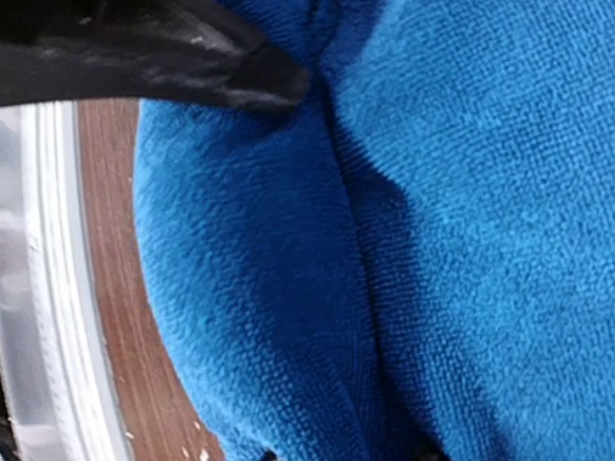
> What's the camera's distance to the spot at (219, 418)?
90 mm or so.
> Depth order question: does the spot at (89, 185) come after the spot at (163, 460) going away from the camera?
Yep.
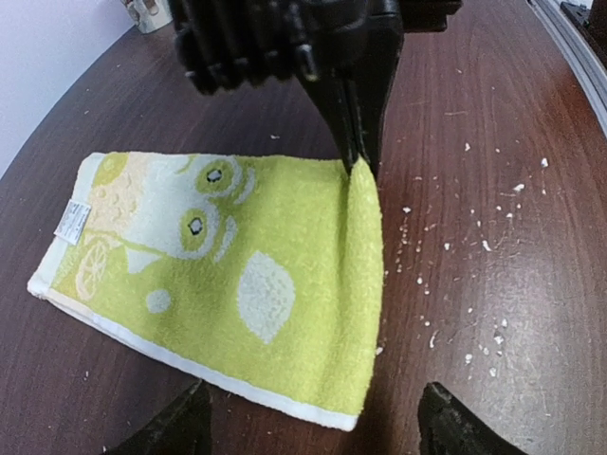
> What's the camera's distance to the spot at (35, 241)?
218 mm or so.
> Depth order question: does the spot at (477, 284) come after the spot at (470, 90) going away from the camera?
Nope.
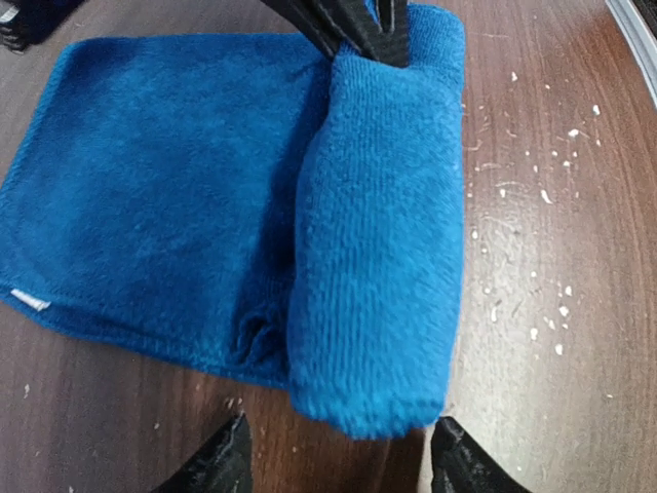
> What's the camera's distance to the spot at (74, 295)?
99 mm or so.
